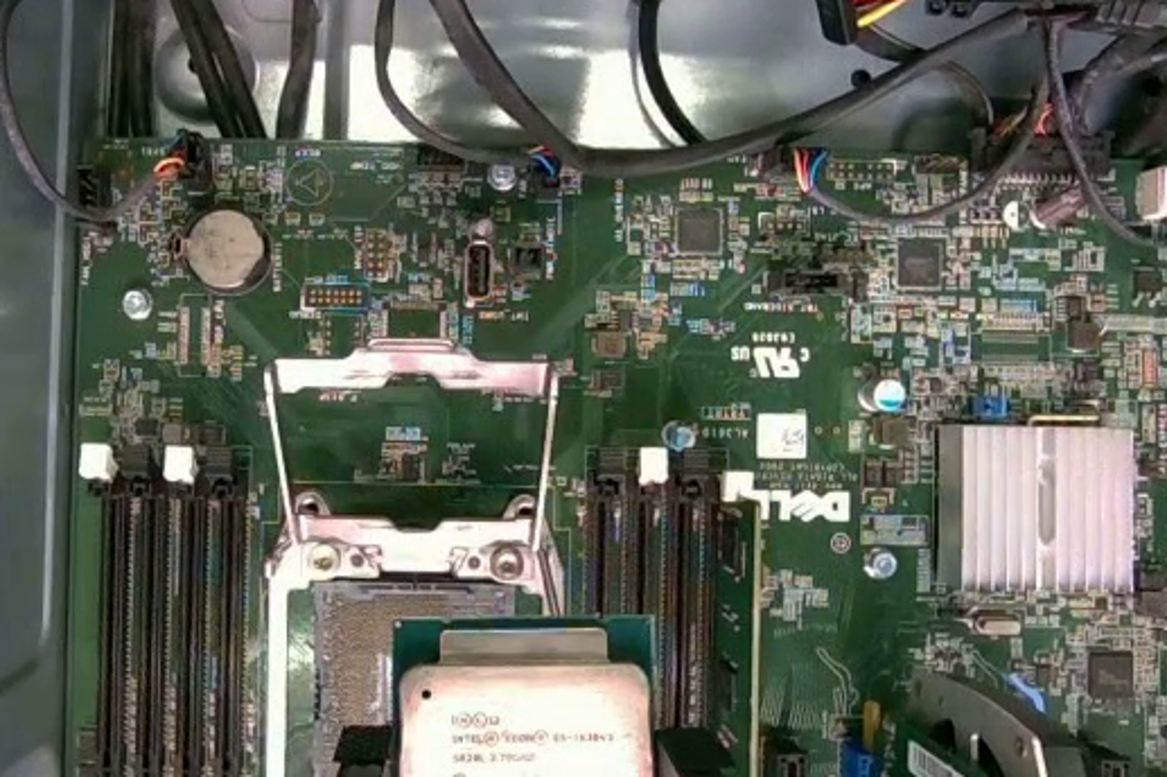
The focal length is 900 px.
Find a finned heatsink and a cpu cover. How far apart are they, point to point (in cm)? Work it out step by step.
Finned heatsink: pixel (1032, 502), depth ≈ 22.0 cm
Cpu cover: pixel (407, 362), depth ≈ 22.9 cm
Gap in the image plane ≈ 16.0 cm
Depth gap = 22.9 - 22.0 = 0.9 cm
Straight-line distance = √(gap in the image plane² + depth gap²) = √(16.0² + 0.9²) = 16.0 cm
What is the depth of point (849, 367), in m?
0.232
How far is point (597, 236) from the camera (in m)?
0.233
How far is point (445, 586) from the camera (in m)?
0.226
